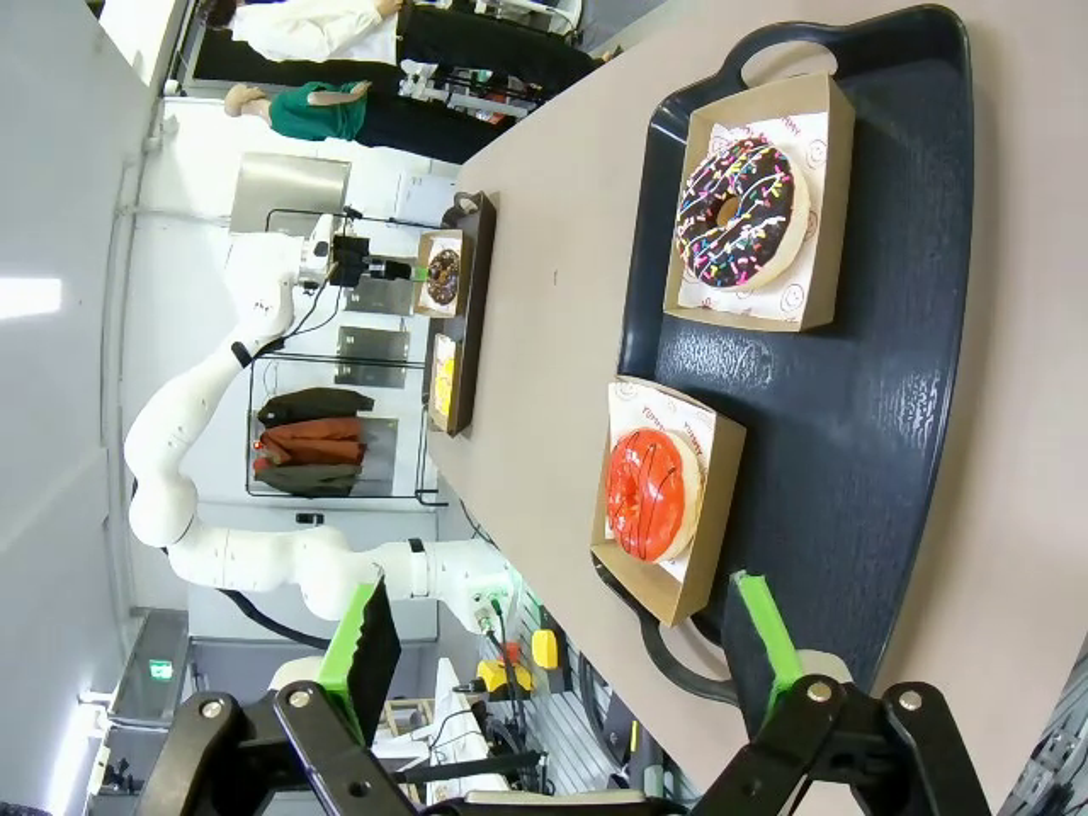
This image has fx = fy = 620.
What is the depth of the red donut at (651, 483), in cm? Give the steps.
Physical span ≈ 9.0 cm
Edge pixels: (652, 430), (652, 561)
Span in pixels = 561 - 430 = 131 px
Distance from the camera = focal length × physical span / span in pixels = 620 × 9.0 / 131 = 42.6 cm
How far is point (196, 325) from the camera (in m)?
3.762
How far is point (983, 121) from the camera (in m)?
0.216
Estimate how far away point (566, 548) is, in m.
0.616
